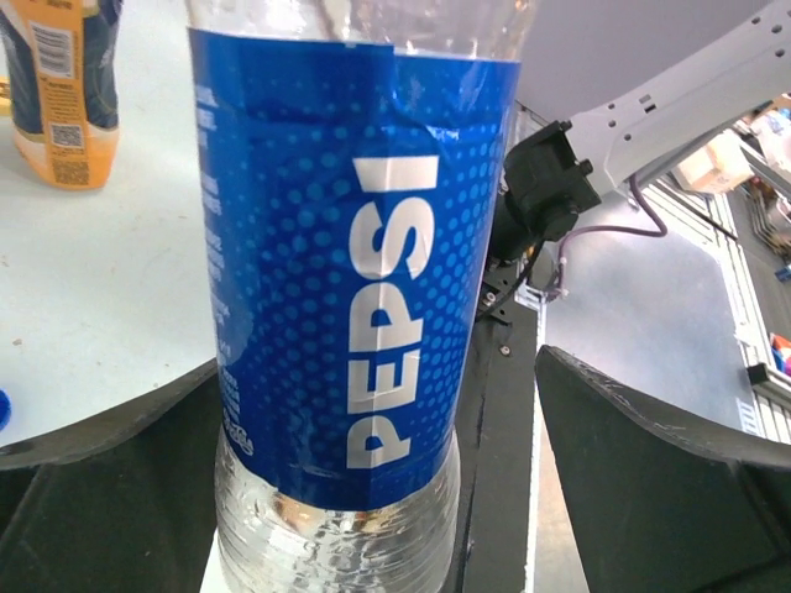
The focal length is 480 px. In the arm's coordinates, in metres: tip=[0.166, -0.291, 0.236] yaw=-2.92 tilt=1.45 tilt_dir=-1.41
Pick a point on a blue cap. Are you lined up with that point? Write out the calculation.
Blue cap: pixel (4, 398)
Spot straight below the gripper: (247, 487)
Offset right in the image ≈ -0.147 m
Offset up in the image ≈ 0.036 m
Image right, in the arm's axes = (cos(yaw), sin(yaw)) = (cos(-2.92), sin(-2.92)) = (-0.976, -0.220)
Image up, in the arm's axes = (-sin(yaw), cos(yaw)) = (0.220, -0.976)
Move = offset right × image right + offset up × image up = -0.147 × (-0.976, -0.220) + 0.036 × (0.220, -0.976) = (0.151, -0.003) m
Target = tip + move = (0.166, -0.291) + (0.151, -0.003) = (0.317, -0.294) m
Length of the move = √(0.151² + (-0.003)²) = 0.151 m
Lined up (within 0.02 m)? 0.151 ≥ 0.02, so no
